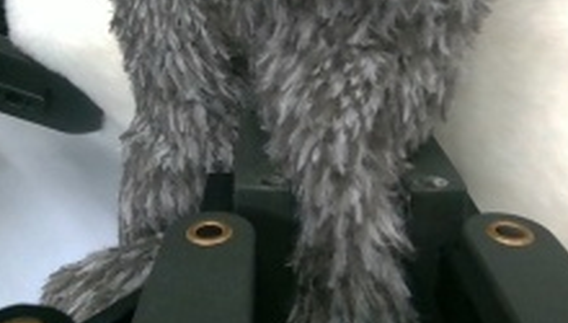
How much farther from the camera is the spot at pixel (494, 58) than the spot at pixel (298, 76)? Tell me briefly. Something like 2.5cm.
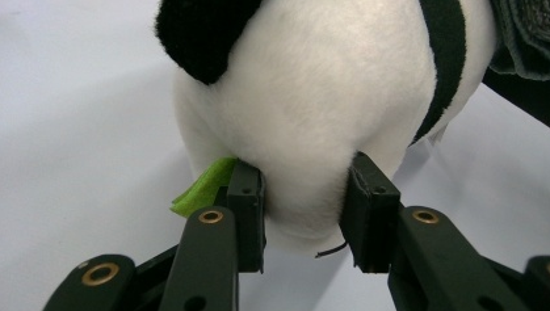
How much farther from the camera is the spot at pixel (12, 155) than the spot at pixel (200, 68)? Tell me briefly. Something like 6.8cm.
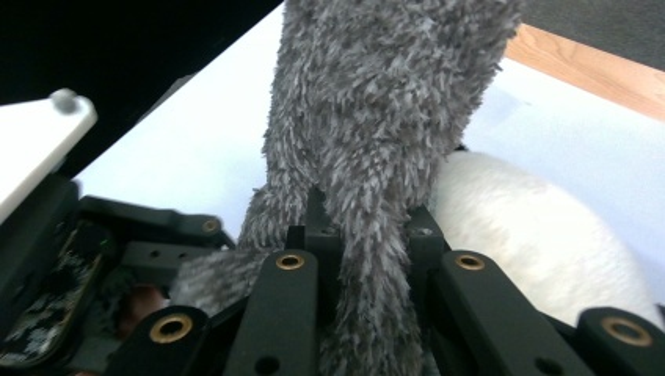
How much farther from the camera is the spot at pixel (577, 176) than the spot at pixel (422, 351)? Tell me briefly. Something like 18.3cm.
